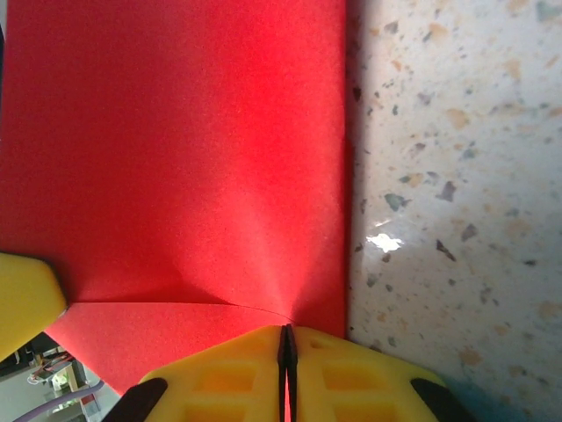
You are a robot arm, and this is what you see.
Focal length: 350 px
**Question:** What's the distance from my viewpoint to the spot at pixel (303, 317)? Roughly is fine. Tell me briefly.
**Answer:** Its depth is about 0.09 m.

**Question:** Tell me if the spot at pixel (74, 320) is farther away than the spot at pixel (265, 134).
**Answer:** yes

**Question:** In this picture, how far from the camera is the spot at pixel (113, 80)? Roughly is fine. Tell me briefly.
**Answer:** Around 0.08 m.

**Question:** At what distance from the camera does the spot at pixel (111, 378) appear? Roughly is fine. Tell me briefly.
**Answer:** It's roughly 0.10 m from the lens.

